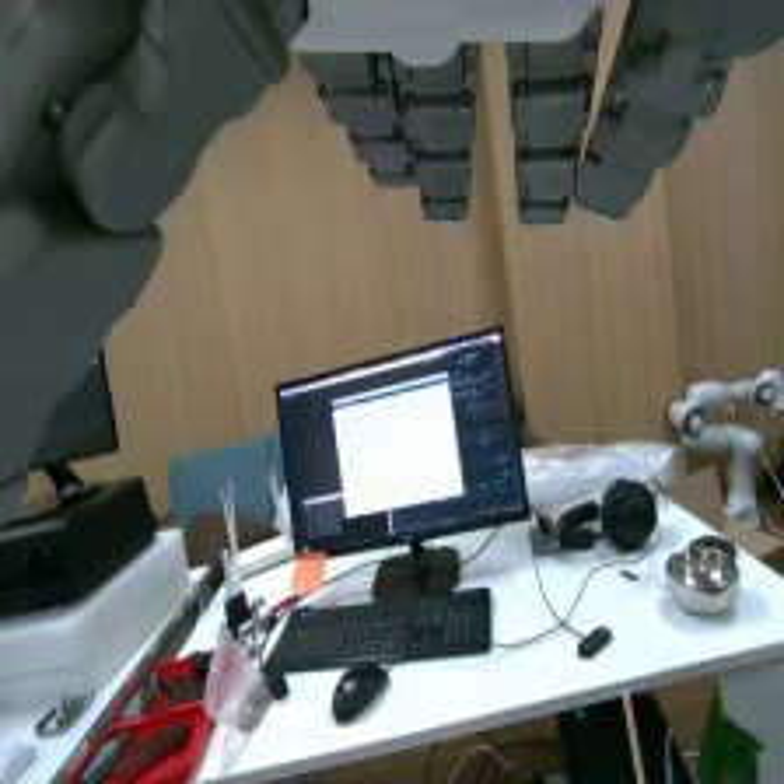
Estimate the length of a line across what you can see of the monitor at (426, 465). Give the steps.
Physical size ≈ 53.8 cm
Endpoints: (287, 485), (519, 453)
Size in pixels = sqrt((519 - 287)^2 + (485 - 453)^2) = 234 px
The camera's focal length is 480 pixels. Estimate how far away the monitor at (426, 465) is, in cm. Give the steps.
Depth = focal length * physical size / size in pixels = 480 * 53.8 / 234 = 110.4 cm
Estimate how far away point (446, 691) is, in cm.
78.1
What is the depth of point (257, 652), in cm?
100.5
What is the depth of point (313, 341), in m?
2.85
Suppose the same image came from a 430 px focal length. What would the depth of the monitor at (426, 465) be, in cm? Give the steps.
Depth = focal length * physical size / size in pixels = 430 * 53.8 / 234 = 98.9 cm
